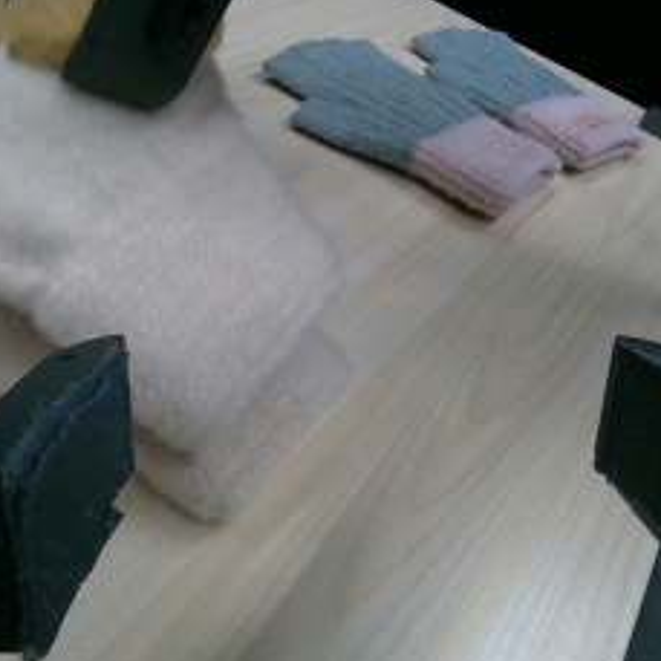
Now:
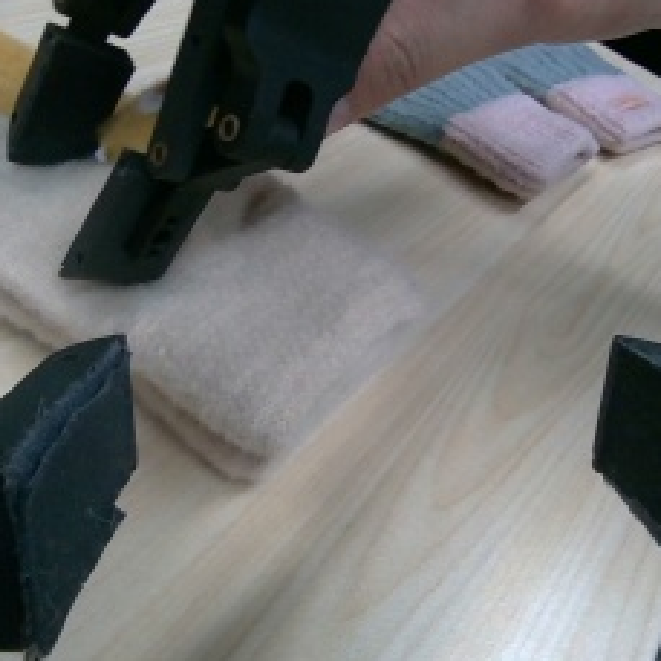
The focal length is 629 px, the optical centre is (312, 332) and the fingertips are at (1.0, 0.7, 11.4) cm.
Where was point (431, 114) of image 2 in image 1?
[401, 139]
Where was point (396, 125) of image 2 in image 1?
[368, 151]
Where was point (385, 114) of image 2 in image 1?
[356, 140]
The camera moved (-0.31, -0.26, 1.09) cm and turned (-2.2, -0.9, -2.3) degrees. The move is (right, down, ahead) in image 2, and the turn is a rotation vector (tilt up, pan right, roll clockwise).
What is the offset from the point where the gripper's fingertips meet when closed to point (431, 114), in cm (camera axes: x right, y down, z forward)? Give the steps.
Same point in image 1: (401, 139)
Lens distortion: small, but there's too little parallax to triangulate reliably
Depth by eye ≈ 28.9 cm
Right of the camera = (x - centre x) × depth / focal length = (431 - 312) × 28.9 / 629 = 5.5 cm
Down from the camera = (y - centre y) × depth / focal length = (114 - 332) × 28.9 / 629 = -10.0 cm
Offset = (right, down, depth) - fingertips = (5.5, -10.0, 28.9) - (1.0, 0.7, 11.4) = (4.5, -10.7, 17.5) cm
Is that point where the fingertips would close? no
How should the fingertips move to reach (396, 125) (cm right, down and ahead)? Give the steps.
Same point in image 1: (368, 151)
Lens distortion: small
Without the rotation = (368, 151) rotated by (2.2, 0.9, 2.3) degrees = (387, 127)
Disparity in x = 387 - 396 = -9 px, too small to triangulate
Depth by eye ≈ 28.9 cm
Right of the camera = (x - centre x) × depth / focal length = (396 - 312) × 28.9 / 629 = 3.9 cm
Down from the camera = (y - centre y) × depth / focal length = (125 - 332) × 28.9 / 629 = -9.5 cm
Offset = (right, down, depth) - fingertips = (3.9, -9.5, 28.9) - (1.0, 0.7, 11.4) = (2.9, -10.2, 17.5) cm
Is that point where the fingertips would close? no
